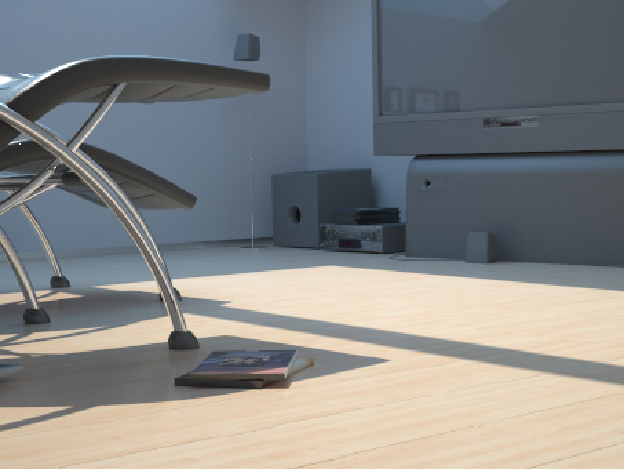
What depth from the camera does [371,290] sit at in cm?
434

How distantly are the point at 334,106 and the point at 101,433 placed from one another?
525 centimetres

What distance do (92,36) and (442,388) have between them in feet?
14.7

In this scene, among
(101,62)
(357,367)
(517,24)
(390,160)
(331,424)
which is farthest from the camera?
(390,160)

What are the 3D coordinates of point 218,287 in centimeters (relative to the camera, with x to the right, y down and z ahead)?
(-35, 20, 456)

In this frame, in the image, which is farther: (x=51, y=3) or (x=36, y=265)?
(x=51, y=3)

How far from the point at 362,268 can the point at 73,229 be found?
5.97 ft

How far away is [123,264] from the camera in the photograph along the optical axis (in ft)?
19.2

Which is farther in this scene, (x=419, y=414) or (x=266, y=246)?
(x=266, y=246)

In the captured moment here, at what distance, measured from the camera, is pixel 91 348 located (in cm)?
305

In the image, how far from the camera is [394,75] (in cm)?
600

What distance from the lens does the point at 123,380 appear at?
257 cm

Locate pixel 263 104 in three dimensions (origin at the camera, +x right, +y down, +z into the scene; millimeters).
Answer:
(-280, -760, 7149)

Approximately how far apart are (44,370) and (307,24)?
4874 millimetres

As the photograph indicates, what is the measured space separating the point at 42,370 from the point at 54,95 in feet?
2.03

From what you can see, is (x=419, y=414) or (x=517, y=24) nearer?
(x=419, y=414)

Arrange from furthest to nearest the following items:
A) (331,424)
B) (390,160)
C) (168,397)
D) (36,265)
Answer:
1. (390,160)
2. (36,265)
3. (168,397)
4. (331,424)

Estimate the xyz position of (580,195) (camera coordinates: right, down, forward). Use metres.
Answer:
(1.16, -0.17, 5.21)

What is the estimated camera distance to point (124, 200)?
4.01 m

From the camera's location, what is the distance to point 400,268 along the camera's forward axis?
5.27 m

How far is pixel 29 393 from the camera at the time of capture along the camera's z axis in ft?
8.00

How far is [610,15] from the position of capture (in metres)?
5.12

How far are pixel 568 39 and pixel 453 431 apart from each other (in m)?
3.59
